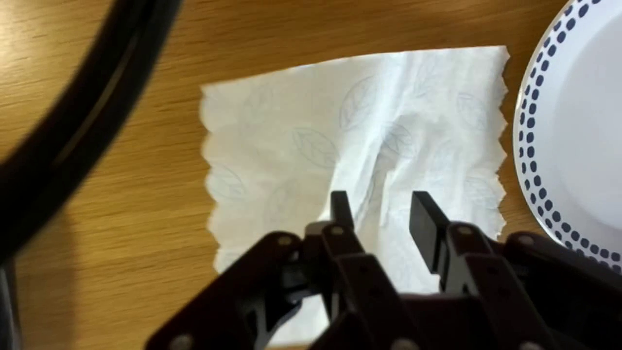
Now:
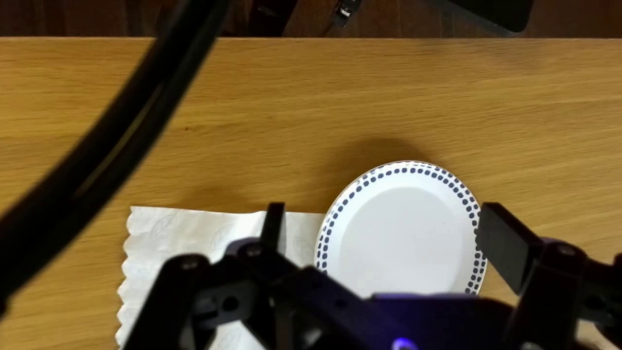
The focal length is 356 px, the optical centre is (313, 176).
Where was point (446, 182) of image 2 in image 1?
out of view
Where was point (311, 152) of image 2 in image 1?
out of view
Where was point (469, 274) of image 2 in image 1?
out of view
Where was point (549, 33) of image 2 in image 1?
out of view
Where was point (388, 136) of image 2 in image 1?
out of view
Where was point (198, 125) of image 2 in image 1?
out of view
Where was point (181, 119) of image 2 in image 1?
out of view
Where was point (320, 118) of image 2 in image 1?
out of view
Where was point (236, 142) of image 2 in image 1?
out of view
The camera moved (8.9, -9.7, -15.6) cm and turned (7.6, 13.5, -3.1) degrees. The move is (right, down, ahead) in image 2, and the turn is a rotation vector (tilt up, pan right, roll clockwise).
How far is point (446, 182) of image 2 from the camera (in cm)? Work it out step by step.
In image 1: out of view, so can't triangulate
Depth ~ 50.6 cm
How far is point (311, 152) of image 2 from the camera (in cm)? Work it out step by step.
In image 1: out of view, so can't triangulate
Depth ~ 46.4 cm
